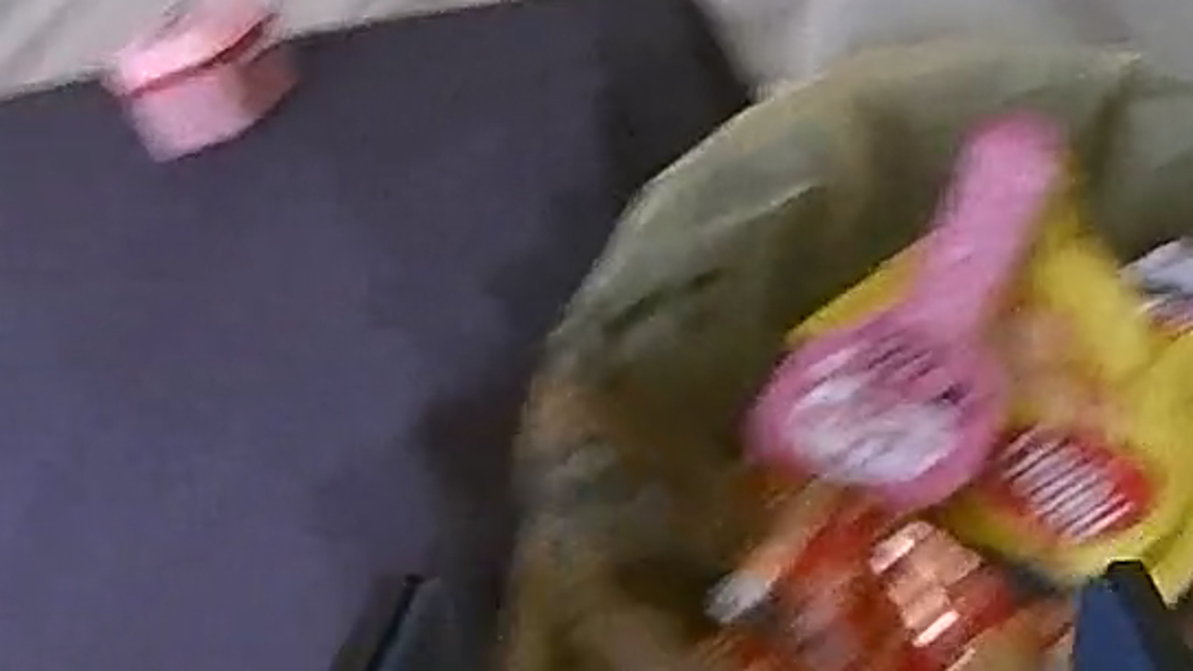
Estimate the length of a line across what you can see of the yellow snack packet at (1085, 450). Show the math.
Actual size ≈ 6.1 cm
Opposite edges: (1009, 559), (1174, 326)
Size in pixels = sqrt((1174 - 1009)^2 + (559 - 326)^2) = 286 px
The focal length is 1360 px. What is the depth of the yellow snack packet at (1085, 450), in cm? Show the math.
Depth = focal length * actual size / size in pixels = 1360 * 6.1 / 286 = 29.0 cm
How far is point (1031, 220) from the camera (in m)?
0.310
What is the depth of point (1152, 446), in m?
0.278
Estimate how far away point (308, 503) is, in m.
0.292
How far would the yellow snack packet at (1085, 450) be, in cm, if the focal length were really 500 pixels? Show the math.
Depth = focal length * actual size / size in pixels = 500 * 6.1 / 286 = 10.7 cm
